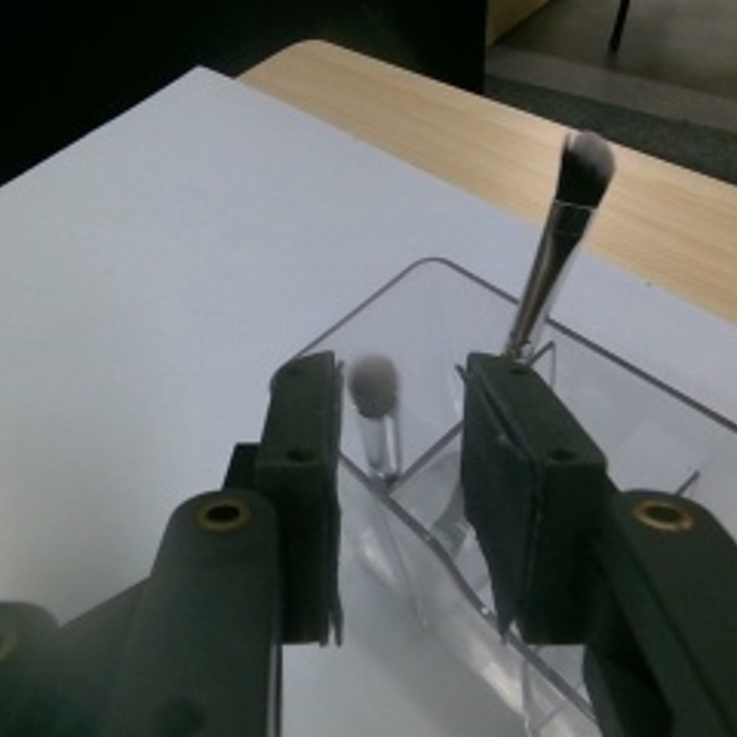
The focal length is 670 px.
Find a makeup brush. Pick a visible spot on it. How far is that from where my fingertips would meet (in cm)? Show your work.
Where the fingertips would meet: pixel (395, 406), depth ≈ 11.2 cm
Makeup brush: pixel (584, 176), depth ≈ 13.8 cm
Forward = object depth − fingertip depth = 13.8 − 11.2 = 2.6 cm
Right of the fingertips ≈ 4.1 cm
Down from the fingertips ≈ -4.6 cm
Total distance = √(forward² + right² + down²) = √(2.6² + 4.1² + (-4.6)²) = 6.7 cm
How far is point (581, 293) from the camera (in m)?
0.292
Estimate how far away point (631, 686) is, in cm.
6.8
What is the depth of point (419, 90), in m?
0.469
